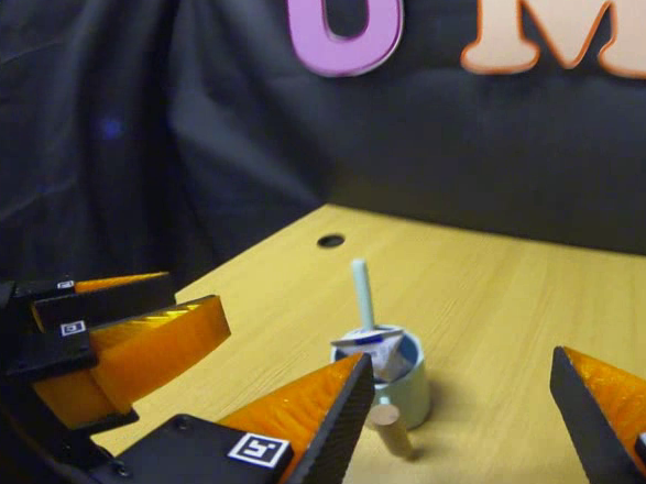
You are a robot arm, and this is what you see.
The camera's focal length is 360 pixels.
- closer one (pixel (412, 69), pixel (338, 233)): Pixel (412, 69).
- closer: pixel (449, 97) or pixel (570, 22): Pixel (570, 22).
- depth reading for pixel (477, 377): 34.9 centimetres.
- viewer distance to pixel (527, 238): 55.5 centimetres.
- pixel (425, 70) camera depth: 50.8 centimetres.
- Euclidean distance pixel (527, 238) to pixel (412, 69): 40.4 centimetres.
